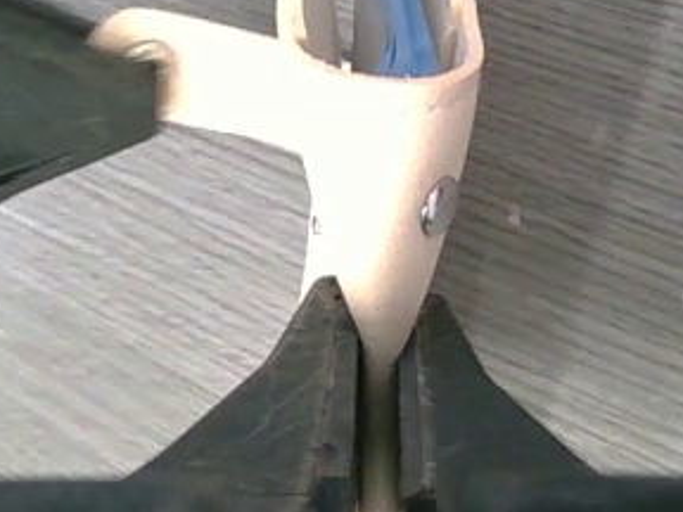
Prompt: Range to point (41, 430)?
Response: I'd estimate 291 mm.

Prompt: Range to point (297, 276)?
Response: I'd estimate 223 mm.

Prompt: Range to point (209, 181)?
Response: I'd estimate 230 mm.

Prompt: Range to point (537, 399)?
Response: I'd estimate 196 mm.

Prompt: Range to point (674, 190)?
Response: I'd estimate 169 mm.

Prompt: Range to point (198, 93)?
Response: I'd estimate 195 mm.

